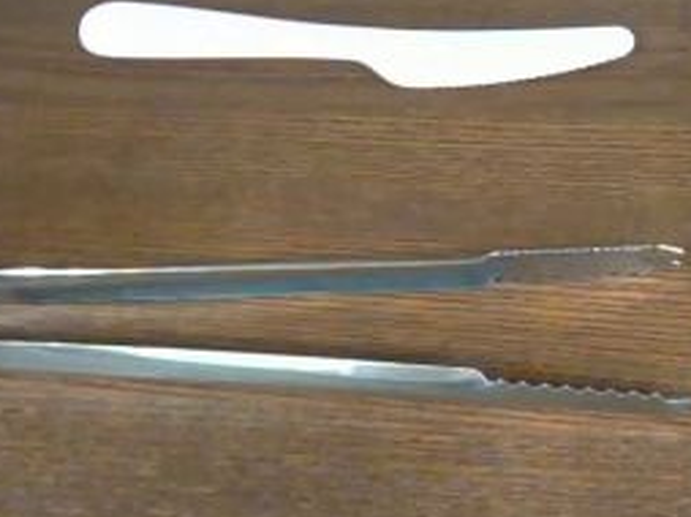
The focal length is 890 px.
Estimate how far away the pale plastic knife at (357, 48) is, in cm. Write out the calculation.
Physical span ≈ 17.1 cm
Endpoints: (79, 35), (606, 61)
Span in pixels = √((606 - 79)² + (61 - 35)²) = 528 px
Depth = focal length × physical span / span in pixels = 890 × 17.1 / 528 = 28.8 cm
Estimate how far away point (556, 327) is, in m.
0.222
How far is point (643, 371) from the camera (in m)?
0.214
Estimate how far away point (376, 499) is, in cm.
20.6
